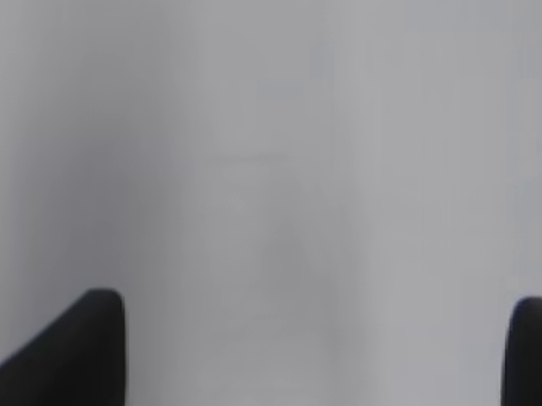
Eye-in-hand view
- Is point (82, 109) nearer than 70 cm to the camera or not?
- yes
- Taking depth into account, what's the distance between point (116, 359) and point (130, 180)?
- 21.5 cm
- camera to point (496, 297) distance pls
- 31.9 cm
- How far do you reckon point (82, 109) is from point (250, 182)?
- 8.0 cm
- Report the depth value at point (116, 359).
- 11.7 cm
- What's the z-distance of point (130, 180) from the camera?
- 32.6 cm
